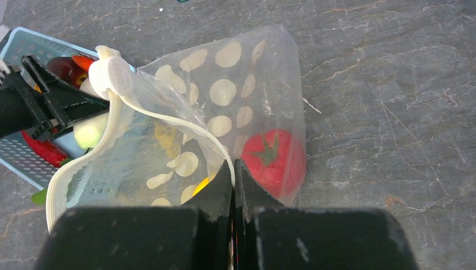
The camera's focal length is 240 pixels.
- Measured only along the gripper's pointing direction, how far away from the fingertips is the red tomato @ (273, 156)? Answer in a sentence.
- It's 10.7 centimeters.
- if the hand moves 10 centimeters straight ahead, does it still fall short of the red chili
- Yes.
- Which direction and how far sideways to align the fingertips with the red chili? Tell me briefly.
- 33.9 centimeters to the left.
